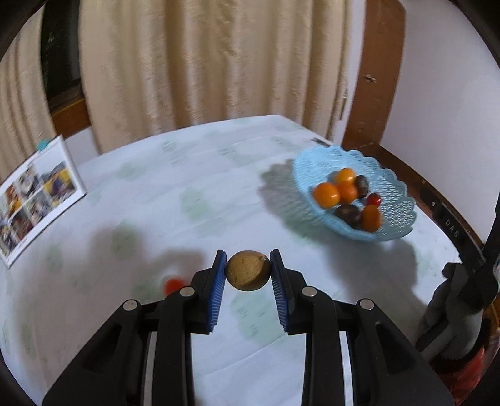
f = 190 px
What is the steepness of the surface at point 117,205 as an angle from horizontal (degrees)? 0
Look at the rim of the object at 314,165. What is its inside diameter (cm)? 20.2
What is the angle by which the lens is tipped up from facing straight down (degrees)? 46
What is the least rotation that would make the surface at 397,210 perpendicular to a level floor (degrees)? 41
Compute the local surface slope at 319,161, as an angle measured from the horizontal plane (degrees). 54
